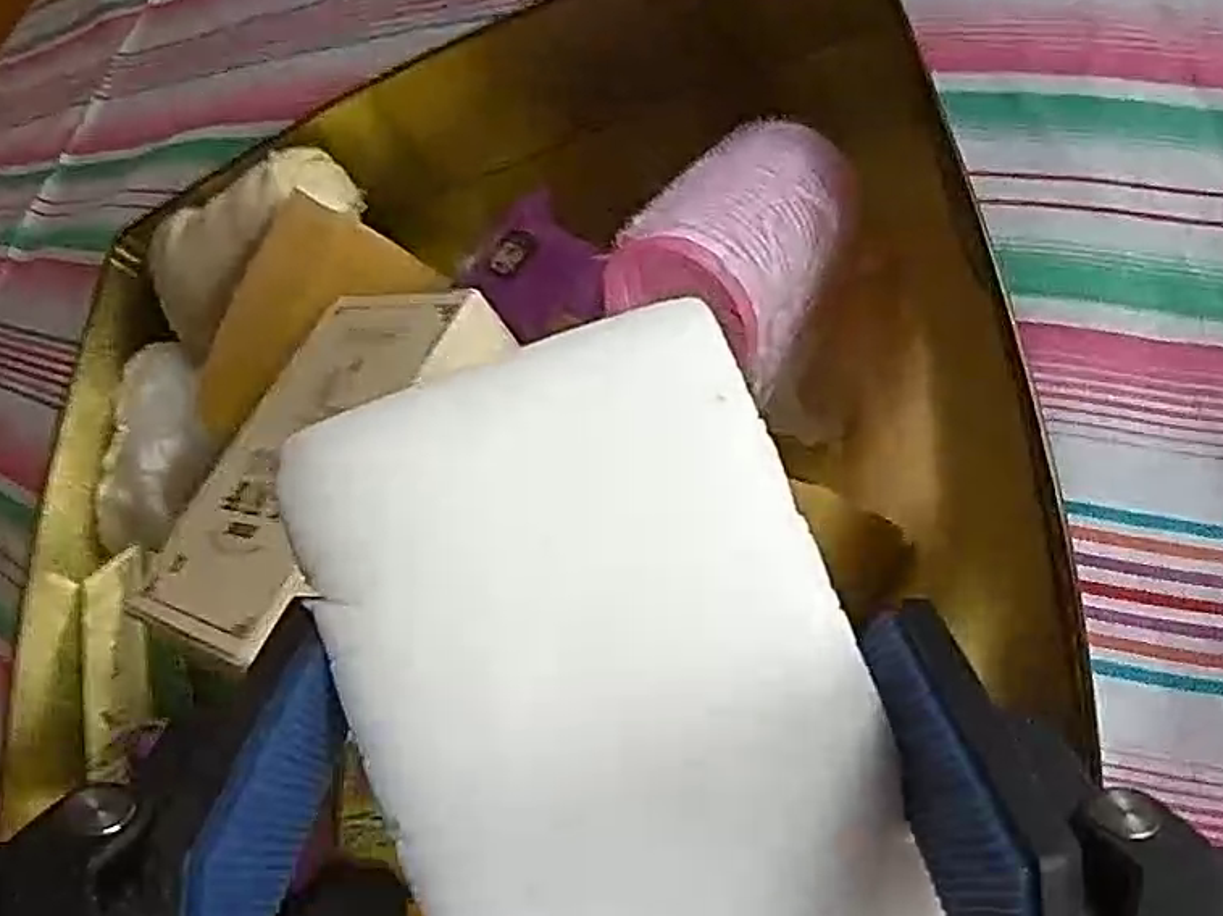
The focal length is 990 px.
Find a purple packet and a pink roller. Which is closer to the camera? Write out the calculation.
Purple packet: at (533, 273), depth ≈ 24.0 cm
Pink roller: at (749, 229), depth ≈ 17.6 cm
Depths: 17.6 < 24.0
Closer: pink roller
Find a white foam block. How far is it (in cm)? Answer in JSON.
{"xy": [596, 666], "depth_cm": 10.4}
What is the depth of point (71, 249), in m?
0.454
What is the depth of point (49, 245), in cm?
47.0
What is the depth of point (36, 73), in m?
0.625
